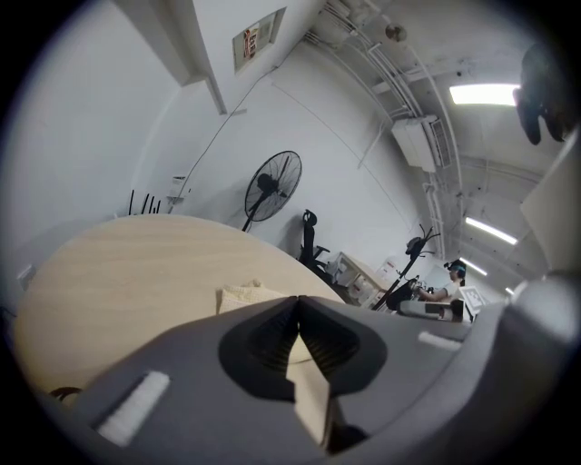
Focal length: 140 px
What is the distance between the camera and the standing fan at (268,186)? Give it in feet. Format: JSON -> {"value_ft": 4.1}
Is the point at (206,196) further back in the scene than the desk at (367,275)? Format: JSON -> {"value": false}
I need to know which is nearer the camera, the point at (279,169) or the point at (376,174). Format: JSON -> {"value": "point at (279,169)"}
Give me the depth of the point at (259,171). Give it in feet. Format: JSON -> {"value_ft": 3.0}
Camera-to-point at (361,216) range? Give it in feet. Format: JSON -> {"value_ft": 7.3}
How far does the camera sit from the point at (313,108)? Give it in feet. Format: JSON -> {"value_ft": 4.4}
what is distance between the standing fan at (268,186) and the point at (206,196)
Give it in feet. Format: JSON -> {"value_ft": 2.5}
